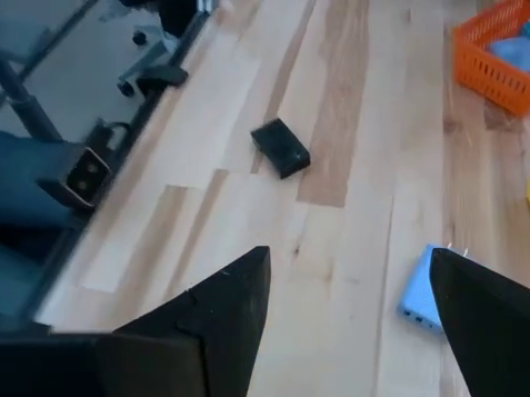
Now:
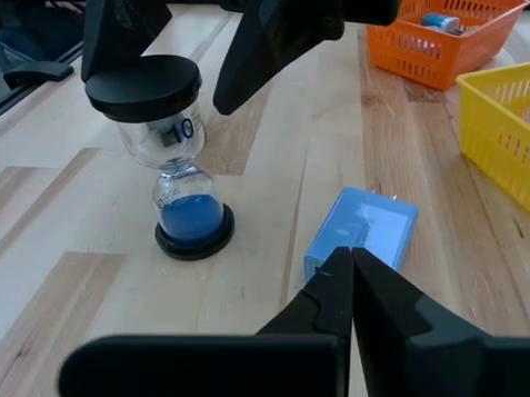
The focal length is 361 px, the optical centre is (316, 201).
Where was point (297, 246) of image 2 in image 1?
[387, 280]
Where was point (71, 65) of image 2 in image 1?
[184, 67]
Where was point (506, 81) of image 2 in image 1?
out of view
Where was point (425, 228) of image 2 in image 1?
hidden
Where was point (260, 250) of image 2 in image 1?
[361, 281]
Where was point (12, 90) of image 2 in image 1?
[146, 96]
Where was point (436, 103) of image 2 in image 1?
[512, 134]
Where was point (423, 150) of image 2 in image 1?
[494, 192]
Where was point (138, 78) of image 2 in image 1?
moved
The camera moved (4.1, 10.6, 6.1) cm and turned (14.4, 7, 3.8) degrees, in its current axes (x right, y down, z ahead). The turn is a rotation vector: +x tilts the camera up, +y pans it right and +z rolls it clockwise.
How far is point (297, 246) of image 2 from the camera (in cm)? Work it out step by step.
Same point in image 1: (387, 280)
Lens distortion: small
Without the rotation = (387, 280) rotated by (-14.4, -7, -3.8) degrees = (355, 376)
Shift in y = 376 - 246 = 130 px
Pixels from centre = 376 - 201 = 175 px
Depth = (focal length * move down - pixels from centre * move ahead) / shift = (361 * 10.6 - 175 * 6.1) / 130 = (3826.6 - 1067.5) / 130 = 2759.1 / 130 = 21.2 cm
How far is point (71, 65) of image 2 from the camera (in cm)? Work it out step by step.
Same point in image 1: (184, 67)
Lens distortion: small
Without the rotation = (184, 67) rotated by (-14.4, -7, -3.8) degrees = (135, 169)
Shift in y = 169 - 65 = 104 px
Pixels from centre = 169 - 201 = -32 px
Depth = (focal length * move down - pixels from centre * move ahead) / shift = (361 * 10.6 - (-32) * 6.1) / 104 = (3826.6 - (-195.2)) / 104 = 4021.8 / 104 = 38.7 cm
